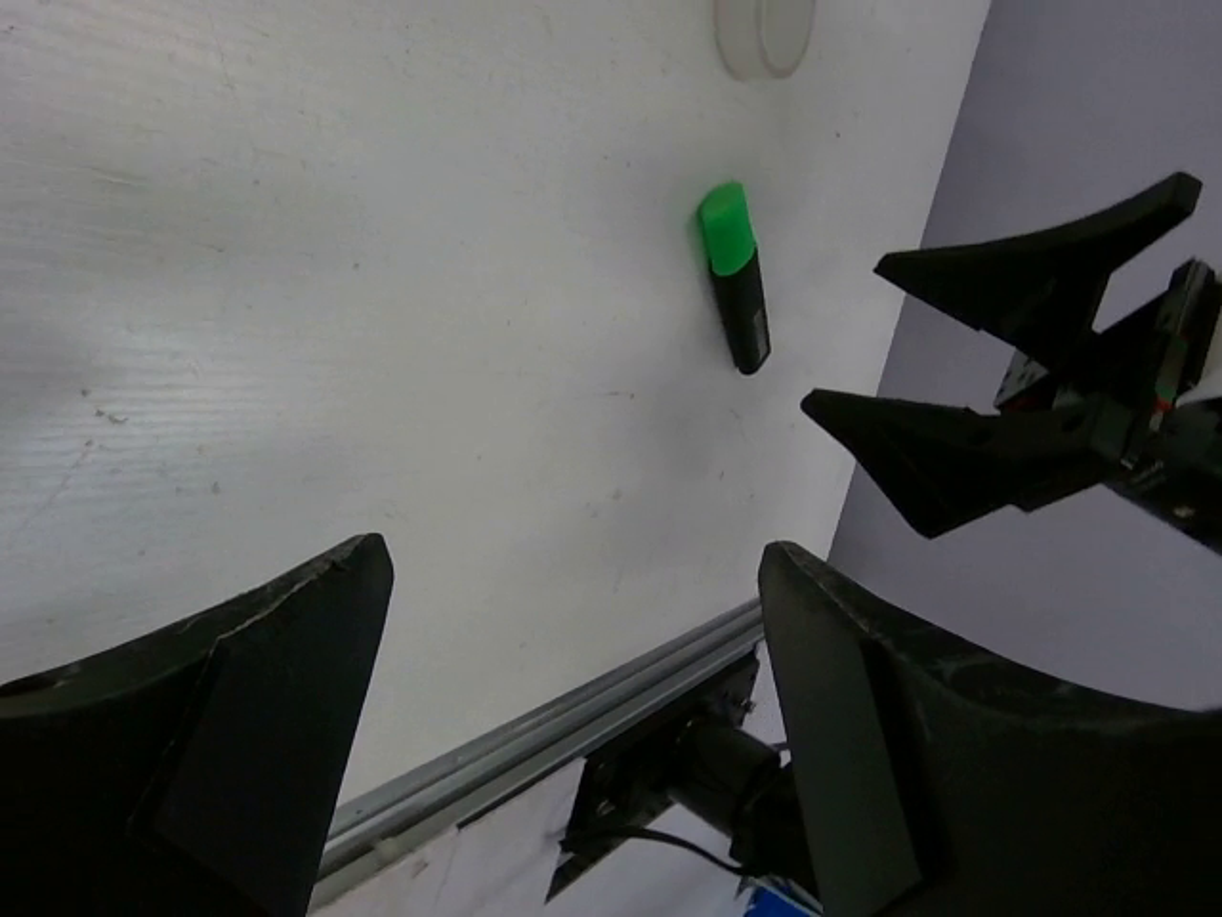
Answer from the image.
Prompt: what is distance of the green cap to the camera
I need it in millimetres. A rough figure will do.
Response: 323mm

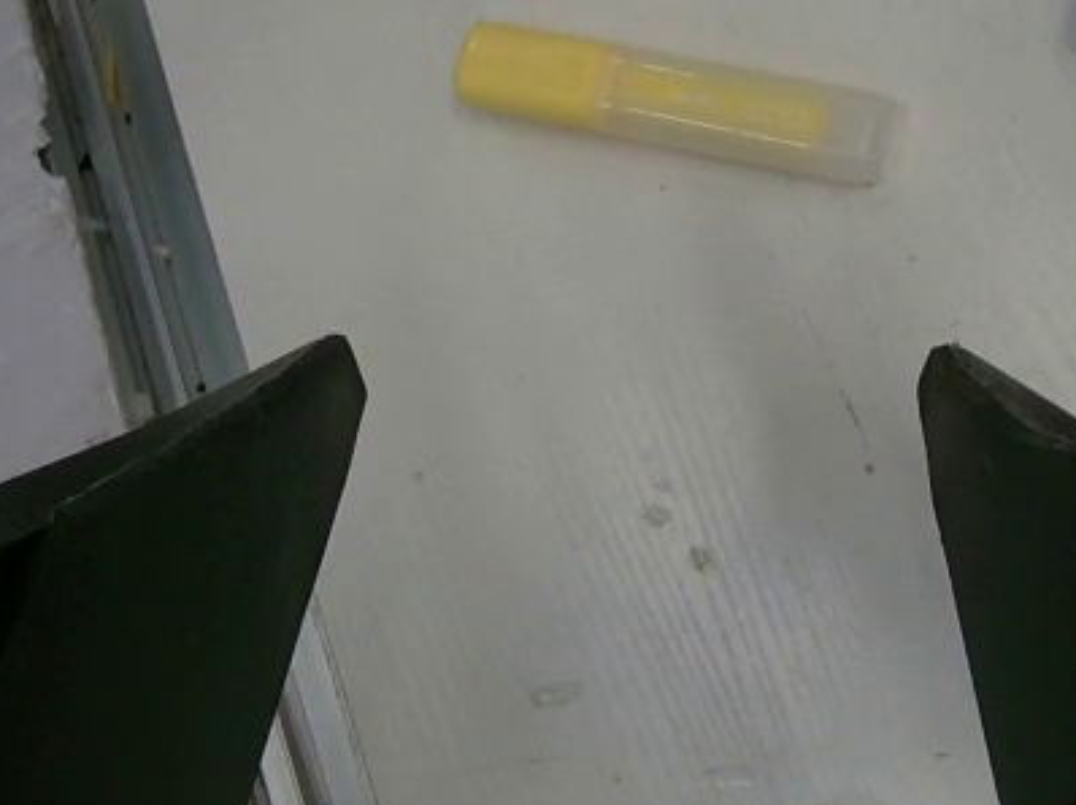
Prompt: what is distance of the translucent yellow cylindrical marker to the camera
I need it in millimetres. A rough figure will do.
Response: 266mm

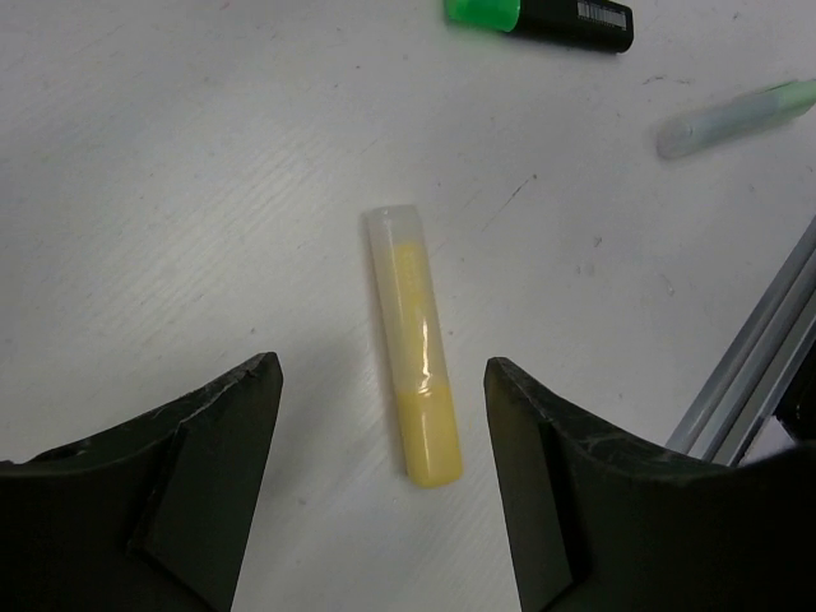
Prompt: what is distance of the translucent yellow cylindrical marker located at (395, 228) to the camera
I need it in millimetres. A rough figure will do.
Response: 215mm

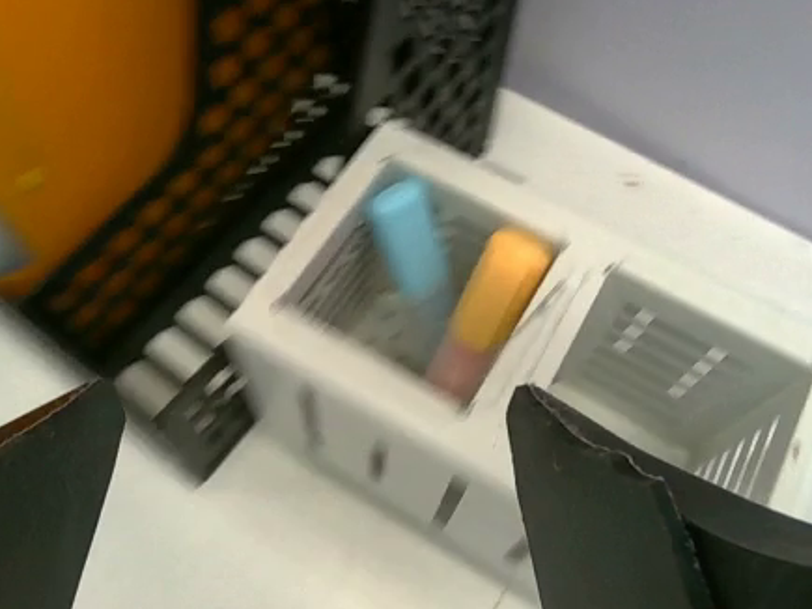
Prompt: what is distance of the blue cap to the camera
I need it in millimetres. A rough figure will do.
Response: 287mm

